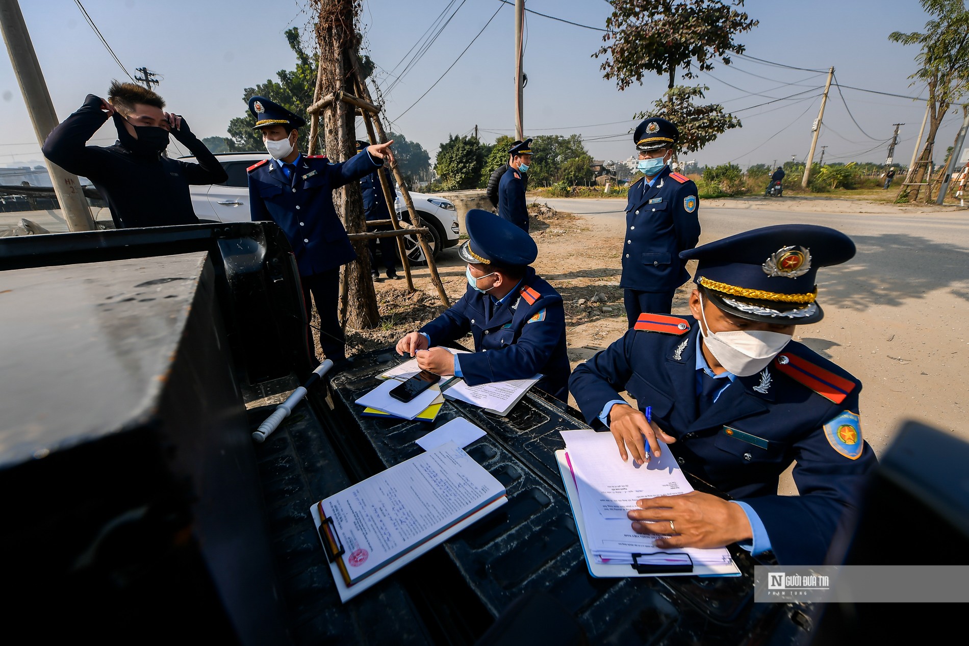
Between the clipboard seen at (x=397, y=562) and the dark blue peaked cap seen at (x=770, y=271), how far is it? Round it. 78 centimeters
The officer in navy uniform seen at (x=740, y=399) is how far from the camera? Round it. 99 centimeters
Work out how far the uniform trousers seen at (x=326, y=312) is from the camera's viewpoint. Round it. 224 centimeters
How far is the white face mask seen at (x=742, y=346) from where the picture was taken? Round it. 95 centimeters
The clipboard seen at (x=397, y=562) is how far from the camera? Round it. 69 centimeters
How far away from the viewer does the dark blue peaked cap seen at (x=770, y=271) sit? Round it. 91 centimeters
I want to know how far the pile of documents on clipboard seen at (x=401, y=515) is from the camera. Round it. 75 centimeters
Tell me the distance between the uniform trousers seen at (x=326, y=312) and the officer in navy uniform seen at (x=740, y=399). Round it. 174 centimeters
